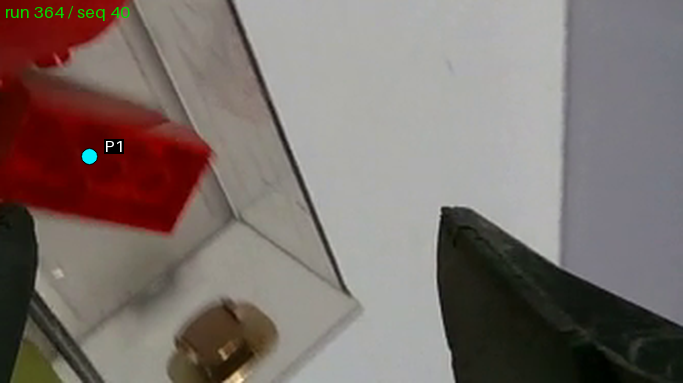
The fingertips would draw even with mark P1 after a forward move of 0.053 meters.
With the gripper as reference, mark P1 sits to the left.
